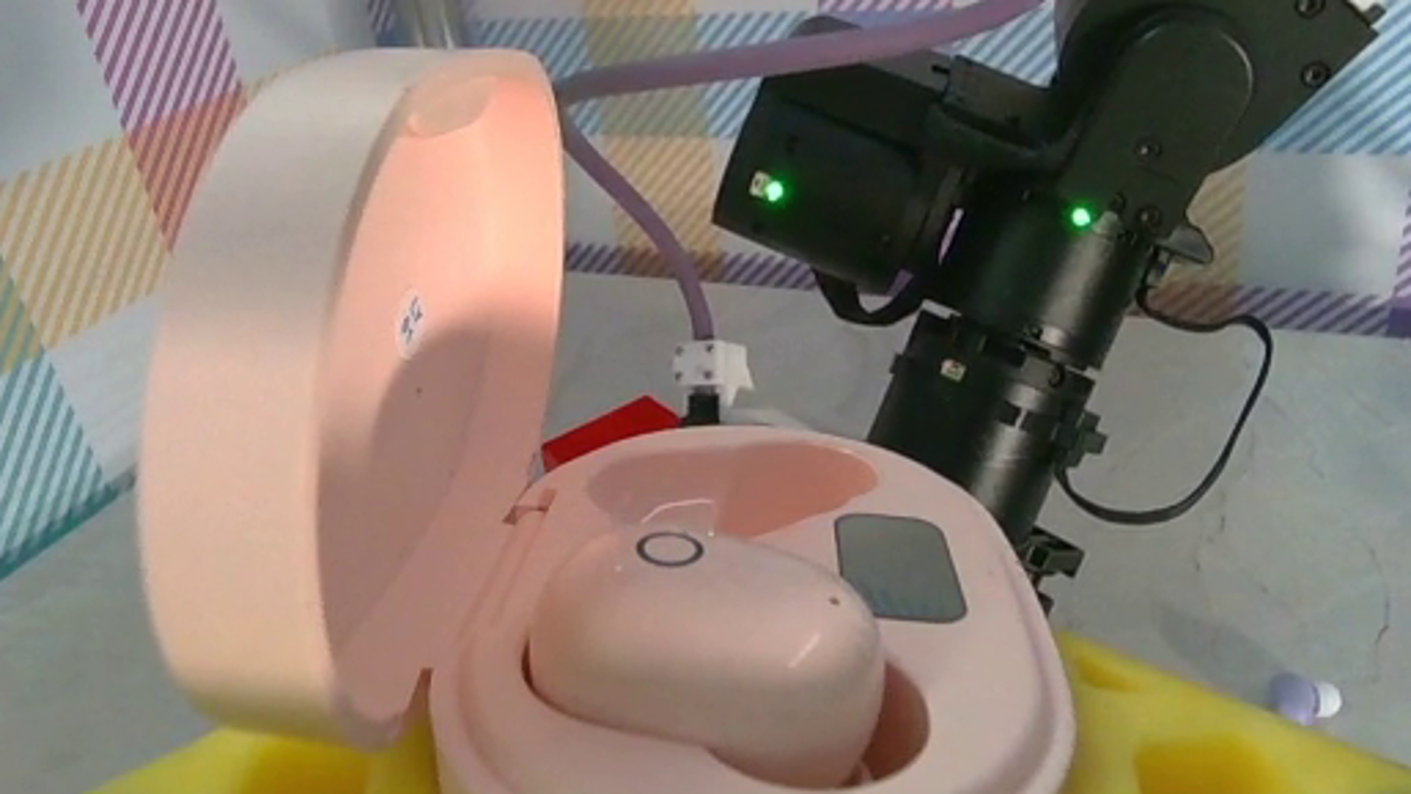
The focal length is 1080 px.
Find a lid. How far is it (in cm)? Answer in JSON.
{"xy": [289, 333], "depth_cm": 4.7}
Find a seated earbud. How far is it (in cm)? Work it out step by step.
Location: (712, 641)
Opposite edges: (546, 589), (879, 700)
Size in pixels = √((879 − 546)² + (700 − 589)²) = 351 px
Physical size ≈ 2.1 cm
Depth = focal length × physical size / size in pixels = 1080 × 2.1 / 351 = 6.5 cm
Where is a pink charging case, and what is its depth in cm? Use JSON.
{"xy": [303, 273], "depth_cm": 4.7}
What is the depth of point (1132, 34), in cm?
25.5
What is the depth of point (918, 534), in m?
0.082
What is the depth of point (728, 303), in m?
0.697
